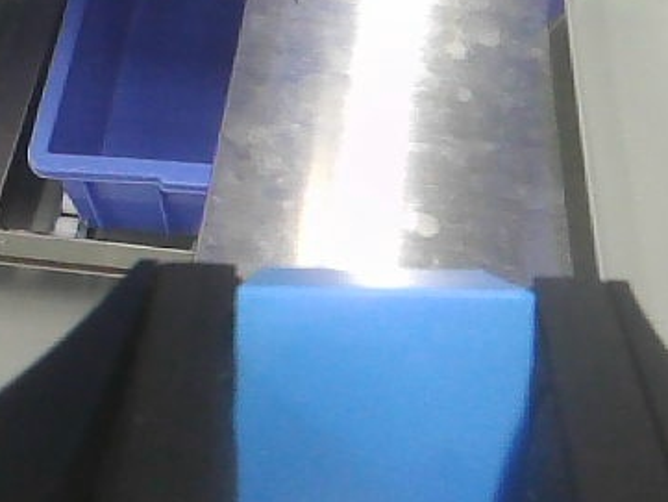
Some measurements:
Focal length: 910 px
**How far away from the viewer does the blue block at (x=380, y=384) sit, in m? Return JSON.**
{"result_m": 0.106}

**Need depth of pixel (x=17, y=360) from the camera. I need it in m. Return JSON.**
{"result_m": 1.030}

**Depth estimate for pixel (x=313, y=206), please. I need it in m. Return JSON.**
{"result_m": 0.312}

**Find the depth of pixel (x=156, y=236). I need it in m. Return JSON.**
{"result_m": 0.884}

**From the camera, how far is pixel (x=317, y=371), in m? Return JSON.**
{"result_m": 0.106}

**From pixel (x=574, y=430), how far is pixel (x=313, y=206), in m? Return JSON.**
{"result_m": 0.227}

